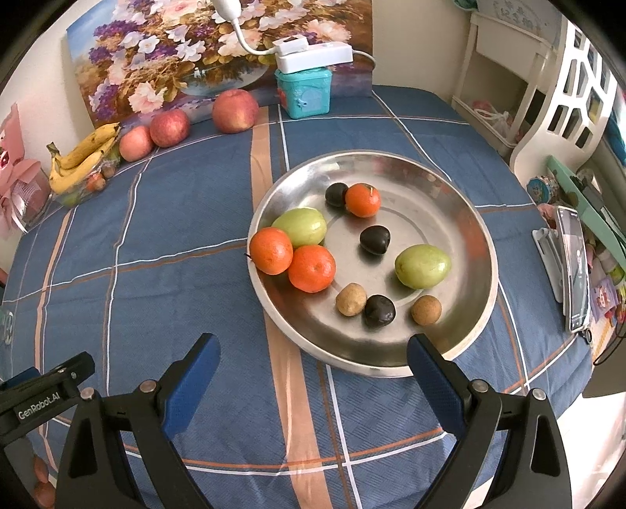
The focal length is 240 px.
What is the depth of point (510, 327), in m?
0.179
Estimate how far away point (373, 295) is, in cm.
19.0
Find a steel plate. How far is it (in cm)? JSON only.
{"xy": [422, 209], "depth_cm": 24.4}
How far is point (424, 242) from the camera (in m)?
0.228
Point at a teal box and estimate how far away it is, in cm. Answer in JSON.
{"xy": [305, 91], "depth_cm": 29.6}
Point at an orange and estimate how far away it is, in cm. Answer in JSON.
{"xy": [312, 271], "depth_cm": 18.7}
